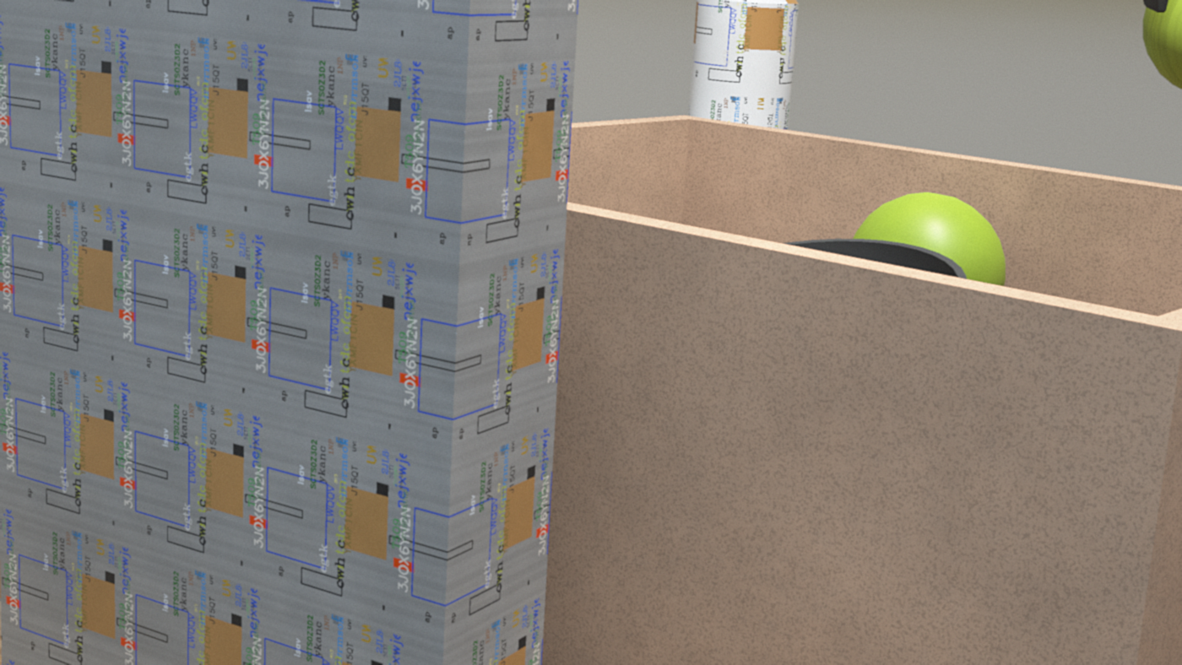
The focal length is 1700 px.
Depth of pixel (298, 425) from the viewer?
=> About 20.8 in.
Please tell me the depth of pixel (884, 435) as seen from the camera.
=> About 20.7 in.
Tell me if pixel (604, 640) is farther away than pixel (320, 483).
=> Yep.
